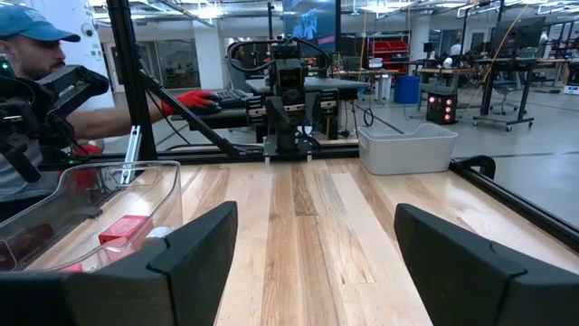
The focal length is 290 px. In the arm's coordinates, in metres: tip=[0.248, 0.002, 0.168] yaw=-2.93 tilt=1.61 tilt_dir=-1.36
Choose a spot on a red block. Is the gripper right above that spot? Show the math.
Red block: pixel (125, 226)
Where the gripper would land: below the picture
Error right in the picture ~ -0.246 m
Error up in the picture ~ 0.264 m
Picture right, in the arm's axes = (cos(yaw), sin(yaw)) = (cos(-2.93), sin(-2.93)) = (-0.978, -0.210)
Picture up, in the arm's axes = (-sin(yaw), cos(yaw)) = (0.210, -0.978)
Move = error right * picture right + error up * picture up = -0.246 * (-0.978, -0.210) + 0.264 * (0.210, -0.978) = (0.296, -0.207) m
Goal = tip + move = (0.248, 0.002) + (0.296, -0.207) = (0.544, -0.205) m
Distance to move = sqrt(0.296**2 + (-0.207)**2) = 0.361 m
Lined up (within 0.02 m)? 0.361 >= 0.02, so no
